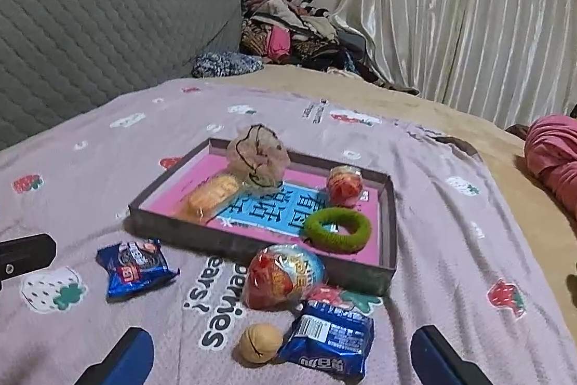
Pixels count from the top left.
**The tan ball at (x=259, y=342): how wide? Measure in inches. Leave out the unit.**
1

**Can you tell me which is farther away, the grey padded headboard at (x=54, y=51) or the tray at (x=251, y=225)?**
grey padded headboard

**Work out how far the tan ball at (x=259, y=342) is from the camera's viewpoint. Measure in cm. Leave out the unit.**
22

